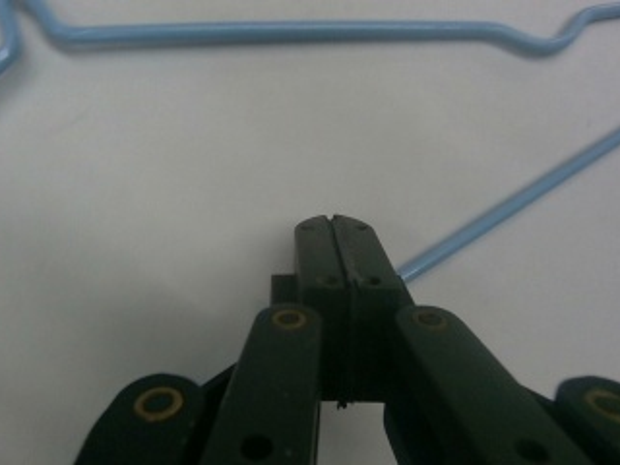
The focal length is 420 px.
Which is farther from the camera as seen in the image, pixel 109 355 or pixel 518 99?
pixel 518 99

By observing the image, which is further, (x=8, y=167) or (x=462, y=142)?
(x=462, y=142)

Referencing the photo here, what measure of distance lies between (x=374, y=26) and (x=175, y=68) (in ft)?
0.202

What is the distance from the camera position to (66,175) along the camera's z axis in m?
0.106

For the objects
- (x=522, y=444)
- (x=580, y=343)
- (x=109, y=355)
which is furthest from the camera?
(x=580, y=343)

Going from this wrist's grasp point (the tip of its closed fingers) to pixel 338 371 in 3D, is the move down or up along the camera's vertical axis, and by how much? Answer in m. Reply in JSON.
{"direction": "down", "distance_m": 0.018}

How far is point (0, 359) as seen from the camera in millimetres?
96

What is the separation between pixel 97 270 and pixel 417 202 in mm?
88

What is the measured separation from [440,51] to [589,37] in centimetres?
5.4

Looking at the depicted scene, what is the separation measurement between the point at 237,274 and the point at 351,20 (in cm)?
8.5

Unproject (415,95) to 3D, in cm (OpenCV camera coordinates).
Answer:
(3.2, -4.1, 12.8)

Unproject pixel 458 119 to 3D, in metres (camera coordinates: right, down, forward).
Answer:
(0.045, -0.034, 0.129)

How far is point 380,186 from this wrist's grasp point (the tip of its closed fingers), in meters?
0.026

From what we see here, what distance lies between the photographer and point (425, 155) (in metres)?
0.125

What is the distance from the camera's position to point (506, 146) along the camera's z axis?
130 mm

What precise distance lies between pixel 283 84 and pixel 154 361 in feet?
0.272

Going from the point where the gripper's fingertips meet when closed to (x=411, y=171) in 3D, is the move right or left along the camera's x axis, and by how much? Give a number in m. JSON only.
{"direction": "right", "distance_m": 0.025}

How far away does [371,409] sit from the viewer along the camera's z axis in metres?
0.105

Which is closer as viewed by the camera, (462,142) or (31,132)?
(31,132)

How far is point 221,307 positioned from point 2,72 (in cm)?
8.6

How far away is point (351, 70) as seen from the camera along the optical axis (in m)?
0.126

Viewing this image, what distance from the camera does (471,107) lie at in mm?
130

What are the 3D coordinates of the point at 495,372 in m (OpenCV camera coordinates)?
(0.025, 0.019, 0.057)

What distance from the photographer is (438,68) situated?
0.131 m

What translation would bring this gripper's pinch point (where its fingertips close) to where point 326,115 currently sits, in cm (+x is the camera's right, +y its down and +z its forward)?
(0.1, -4.0, 0.9)

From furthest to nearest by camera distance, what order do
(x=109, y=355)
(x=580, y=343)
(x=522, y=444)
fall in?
(x=580, y=343) → (x=109, y=355) → (x=522, y=444)

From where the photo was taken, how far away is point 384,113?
0.125 meters
